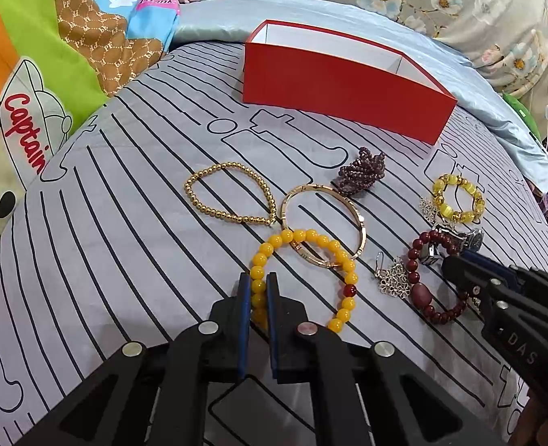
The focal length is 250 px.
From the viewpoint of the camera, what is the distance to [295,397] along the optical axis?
3.80 inches

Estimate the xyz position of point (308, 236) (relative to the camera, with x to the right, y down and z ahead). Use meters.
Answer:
(0.020, 0.008, 0.145)

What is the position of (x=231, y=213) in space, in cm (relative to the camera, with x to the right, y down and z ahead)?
(-2.6, -0.6, 15.2)

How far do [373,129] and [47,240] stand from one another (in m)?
0.302

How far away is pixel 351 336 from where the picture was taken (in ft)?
0.386

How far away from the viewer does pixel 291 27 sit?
0.290 metres

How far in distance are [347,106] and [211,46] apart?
0.284 metres

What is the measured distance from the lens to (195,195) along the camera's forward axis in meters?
0.155

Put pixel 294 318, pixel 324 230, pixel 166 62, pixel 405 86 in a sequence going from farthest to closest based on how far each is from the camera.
pixel 166 62, pixel 405 86, pixel 324 230, pixel 294 318

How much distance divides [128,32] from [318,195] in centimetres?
44.6

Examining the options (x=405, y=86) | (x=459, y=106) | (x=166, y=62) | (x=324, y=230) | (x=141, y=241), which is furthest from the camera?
(x=459, y=106)

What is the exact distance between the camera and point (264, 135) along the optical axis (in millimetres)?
199

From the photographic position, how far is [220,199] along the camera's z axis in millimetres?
156

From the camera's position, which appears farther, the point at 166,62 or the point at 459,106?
the point at 459,106

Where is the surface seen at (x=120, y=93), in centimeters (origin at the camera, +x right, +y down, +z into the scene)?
(-18.0, -15.3, 22.4)

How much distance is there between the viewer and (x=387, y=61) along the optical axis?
1.020 ft

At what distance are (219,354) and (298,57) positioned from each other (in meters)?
0.223

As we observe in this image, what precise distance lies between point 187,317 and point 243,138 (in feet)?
0.467

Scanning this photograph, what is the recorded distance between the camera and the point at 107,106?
206 millimetres

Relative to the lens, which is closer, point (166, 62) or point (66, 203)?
point (66, 203)

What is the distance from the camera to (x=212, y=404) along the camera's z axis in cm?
9.0

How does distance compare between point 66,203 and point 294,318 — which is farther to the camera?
point 66,203

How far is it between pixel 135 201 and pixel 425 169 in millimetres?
251
